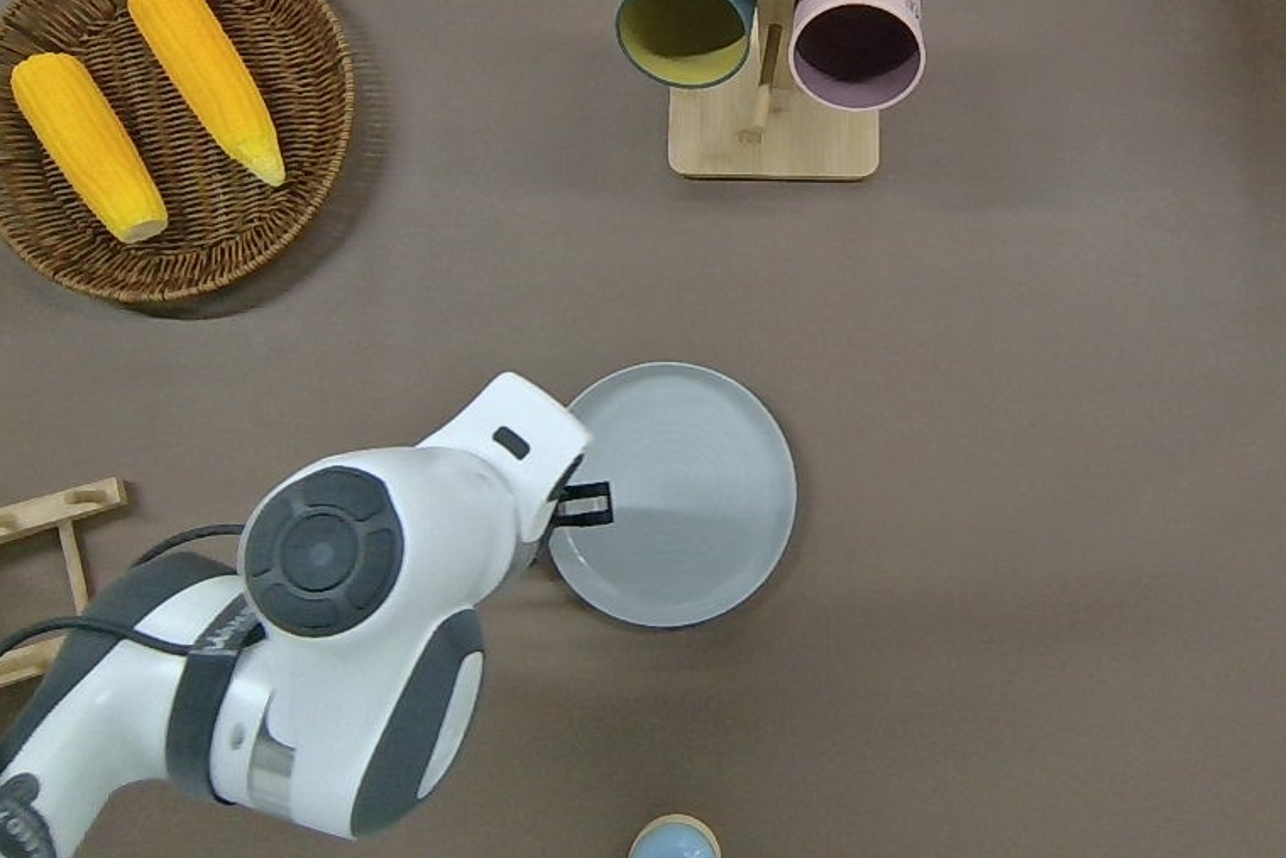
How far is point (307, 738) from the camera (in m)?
0.505
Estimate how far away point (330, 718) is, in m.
0.503
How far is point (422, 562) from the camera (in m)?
0.507
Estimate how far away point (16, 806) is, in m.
0.465
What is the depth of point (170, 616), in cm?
53.3
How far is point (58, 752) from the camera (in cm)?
48.8
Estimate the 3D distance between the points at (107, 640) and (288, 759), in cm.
10.0
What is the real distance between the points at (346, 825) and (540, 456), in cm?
19.8
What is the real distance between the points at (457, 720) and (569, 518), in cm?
18.5
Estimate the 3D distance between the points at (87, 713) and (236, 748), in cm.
6.3
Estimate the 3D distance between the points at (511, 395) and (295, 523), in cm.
16.9
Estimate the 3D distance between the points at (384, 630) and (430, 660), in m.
0.039
